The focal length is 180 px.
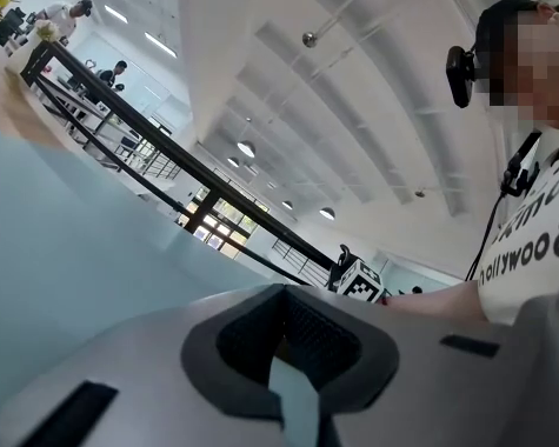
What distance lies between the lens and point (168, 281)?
1.067ft

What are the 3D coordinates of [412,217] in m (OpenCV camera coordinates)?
(3.746, -0.101, 4.328)

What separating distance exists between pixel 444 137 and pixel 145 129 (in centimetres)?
372.2

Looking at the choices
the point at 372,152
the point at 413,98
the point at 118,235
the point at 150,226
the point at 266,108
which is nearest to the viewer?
the point at 118,235

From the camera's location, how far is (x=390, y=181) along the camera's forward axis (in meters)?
3.978

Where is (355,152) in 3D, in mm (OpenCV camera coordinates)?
(1797, -1642, 3741)

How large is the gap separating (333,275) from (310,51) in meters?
3.399

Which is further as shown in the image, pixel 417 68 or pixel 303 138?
pixel 303 138

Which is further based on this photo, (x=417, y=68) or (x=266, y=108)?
(x=266, y=108)

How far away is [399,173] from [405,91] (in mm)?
2134

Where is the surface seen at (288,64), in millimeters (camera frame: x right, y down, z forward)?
(166, -2963, 2551)

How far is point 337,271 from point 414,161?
3495mm

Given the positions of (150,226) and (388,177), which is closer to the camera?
(150,226)

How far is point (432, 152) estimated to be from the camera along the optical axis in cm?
239.9

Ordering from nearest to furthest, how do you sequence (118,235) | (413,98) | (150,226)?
(118,235), (150,226), (413,98)

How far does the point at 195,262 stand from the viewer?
494 mm

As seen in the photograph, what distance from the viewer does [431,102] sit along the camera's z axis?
5.676 feet

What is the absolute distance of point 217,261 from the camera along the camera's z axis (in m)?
0.623

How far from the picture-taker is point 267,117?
431.4 centimetres

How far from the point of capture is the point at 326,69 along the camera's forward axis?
7.374ft

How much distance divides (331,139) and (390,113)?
5.188 ft

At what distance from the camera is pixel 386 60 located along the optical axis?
1.573 meters

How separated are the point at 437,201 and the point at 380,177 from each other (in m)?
1.505
